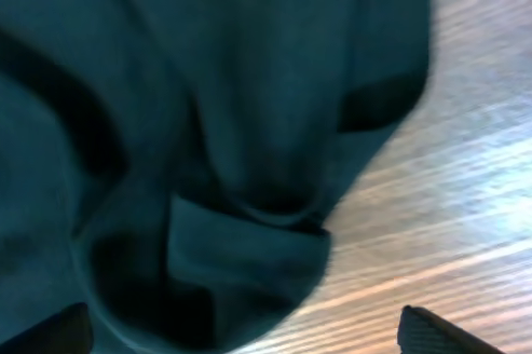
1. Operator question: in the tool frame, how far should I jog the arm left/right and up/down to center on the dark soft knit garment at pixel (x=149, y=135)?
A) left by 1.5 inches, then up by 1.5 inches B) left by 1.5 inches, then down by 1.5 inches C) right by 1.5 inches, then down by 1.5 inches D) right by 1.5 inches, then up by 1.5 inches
A
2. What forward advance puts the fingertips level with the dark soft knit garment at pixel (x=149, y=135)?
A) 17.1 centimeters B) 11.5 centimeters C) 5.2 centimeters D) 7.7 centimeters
C
